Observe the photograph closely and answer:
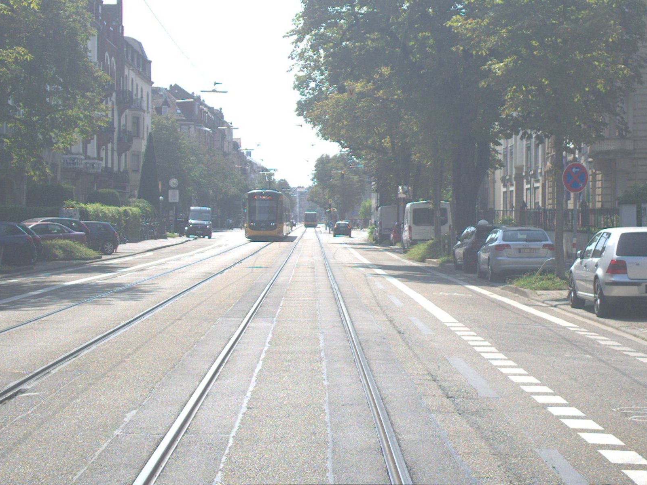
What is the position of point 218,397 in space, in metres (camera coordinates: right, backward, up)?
(-0.87, -11.52, -1.28)

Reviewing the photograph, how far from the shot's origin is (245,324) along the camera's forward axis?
62.8ft

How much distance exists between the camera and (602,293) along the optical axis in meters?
23.0

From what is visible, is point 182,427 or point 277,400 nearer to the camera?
point 182,427

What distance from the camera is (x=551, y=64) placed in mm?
29128

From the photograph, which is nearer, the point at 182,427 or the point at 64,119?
the point at 182,427

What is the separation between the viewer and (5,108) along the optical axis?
45054mm

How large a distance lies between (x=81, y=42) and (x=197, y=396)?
35714 mm

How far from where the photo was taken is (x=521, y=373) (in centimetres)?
1369

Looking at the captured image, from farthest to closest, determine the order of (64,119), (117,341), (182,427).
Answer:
(64,119) → (117,341) → (182,427)

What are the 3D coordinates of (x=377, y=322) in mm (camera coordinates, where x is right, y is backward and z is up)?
(764, -19632, -1132)

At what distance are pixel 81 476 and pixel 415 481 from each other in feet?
6.25

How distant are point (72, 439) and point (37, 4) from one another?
31742 mm

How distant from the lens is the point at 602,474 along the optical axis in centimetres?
844

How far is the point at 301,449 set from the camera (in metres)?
8.95

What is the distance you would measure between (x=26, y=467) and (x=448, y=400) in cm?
438

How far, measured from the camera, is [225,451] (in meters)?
8.76

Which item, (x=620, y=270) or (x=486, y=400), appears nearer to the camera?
(x=486, y=400)

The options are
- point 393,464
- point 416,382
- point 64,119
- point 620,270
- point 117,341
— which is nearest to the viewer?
point 393,464

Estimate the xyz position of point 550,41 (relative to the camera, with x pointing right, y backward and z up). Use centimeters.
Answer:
(485, -2963, 428)

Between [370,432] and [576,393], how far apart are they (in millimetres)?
3240

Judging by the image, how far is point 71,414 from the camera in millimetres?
10447

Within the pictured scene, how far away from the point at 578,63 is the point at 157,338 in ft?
50.5
